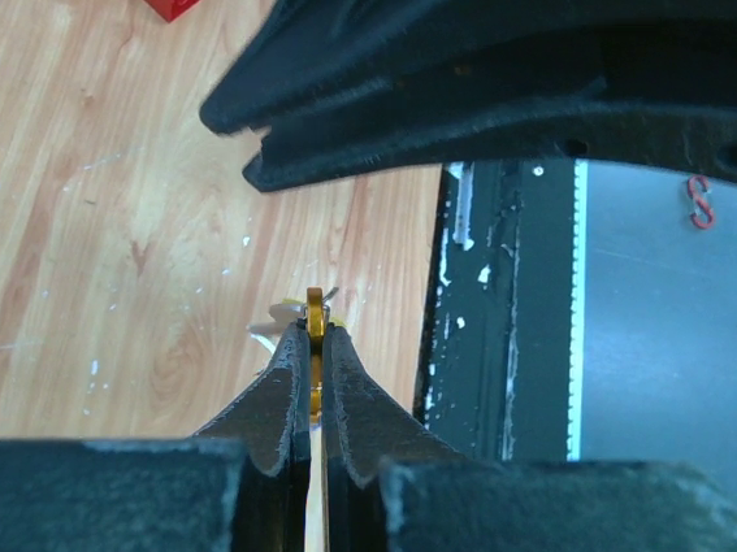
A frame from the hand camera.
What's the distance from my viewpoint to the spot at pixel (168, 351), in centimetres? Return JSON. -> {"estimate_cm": 34.7}
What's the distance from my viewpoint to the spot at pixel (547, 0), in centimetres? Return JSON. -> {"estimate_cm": 9.7}
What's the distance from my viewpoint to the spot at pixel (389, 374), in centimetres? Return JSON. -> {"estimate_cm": 39.7}
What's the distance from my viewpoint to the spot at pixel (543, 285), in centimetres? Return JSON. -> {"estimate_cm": 45.8}
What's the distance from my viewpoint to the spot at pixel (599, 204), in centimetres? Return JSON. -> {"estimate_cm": 49.7}
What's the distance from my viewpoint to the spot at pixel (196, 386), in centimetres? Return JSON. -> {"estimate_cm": 34.9}
